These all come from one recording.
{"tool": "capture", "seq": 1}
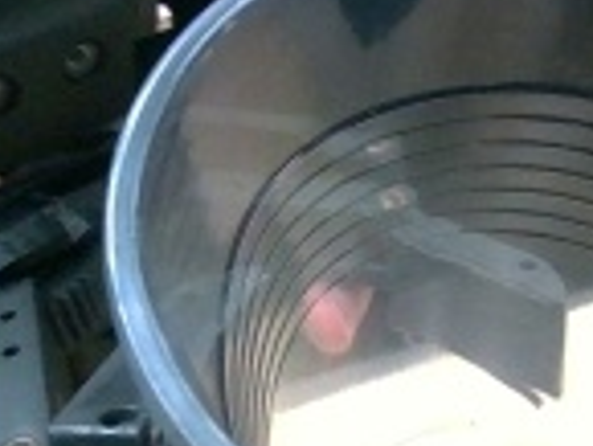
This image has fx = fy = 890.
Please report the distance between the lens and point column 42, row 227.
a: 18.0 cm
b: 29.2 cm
a
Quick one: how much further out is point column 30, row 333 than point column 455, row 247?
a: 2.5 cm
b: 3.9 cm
b
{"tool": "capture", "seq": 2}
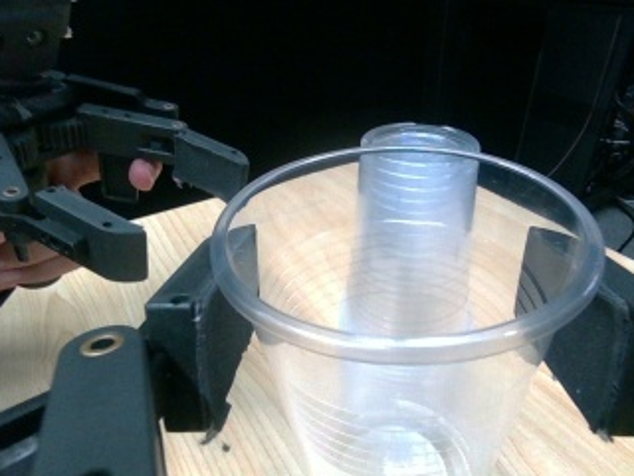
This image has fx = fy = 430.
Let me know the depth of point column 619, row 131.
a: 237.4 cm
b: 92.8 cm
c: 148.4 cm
c
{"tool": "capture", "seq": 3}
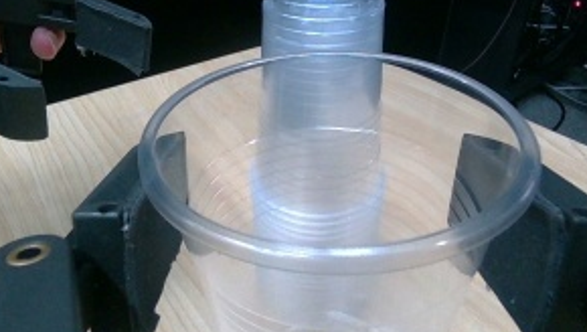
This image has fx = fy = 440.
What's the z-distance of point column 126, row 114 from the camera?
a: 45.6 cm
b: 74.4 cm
a
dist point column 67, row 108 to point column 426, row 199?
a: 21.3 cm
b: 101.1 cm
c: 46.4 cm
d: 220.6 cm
c
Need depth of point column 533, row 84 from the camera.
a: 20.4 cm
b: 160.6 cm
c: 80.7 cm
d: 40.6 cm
b
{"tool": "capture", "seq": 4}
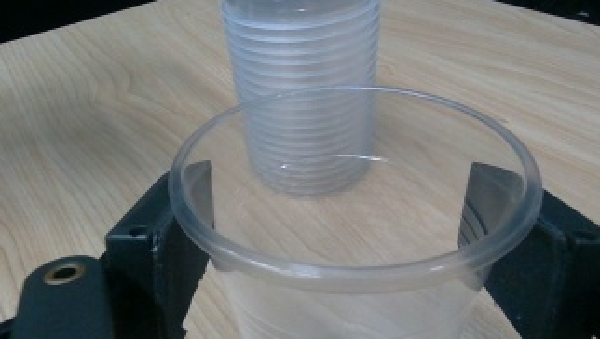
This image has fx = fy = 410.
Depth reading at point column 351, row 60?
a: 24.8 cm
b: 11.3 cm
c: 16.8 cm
c
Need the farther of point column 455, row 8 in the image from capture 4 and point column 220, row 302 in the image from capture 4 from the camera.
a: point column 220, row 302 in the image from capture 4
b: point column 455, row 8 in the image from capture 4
b
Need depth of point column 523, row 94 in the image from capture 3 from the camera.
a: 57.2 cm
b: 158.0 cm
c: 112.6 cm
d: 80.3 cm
b
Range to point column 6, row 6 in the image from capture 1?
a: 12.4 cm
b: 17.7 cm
b
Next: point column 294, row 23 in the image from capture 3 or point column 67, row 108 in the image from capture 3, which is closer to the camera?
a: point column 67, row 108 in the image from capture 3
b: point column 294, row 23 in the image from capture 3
b
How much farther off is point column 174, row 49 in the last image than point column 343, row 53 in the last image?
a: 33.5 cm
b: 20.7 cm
b
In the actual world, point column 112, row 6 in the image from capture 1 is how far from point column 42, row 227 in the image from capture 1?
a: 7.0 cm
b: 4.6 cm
b
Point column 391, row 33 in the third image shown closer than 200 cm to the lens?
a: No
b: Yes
b
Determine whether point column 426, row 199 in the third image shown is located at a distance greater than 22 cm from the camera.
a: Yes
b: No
b
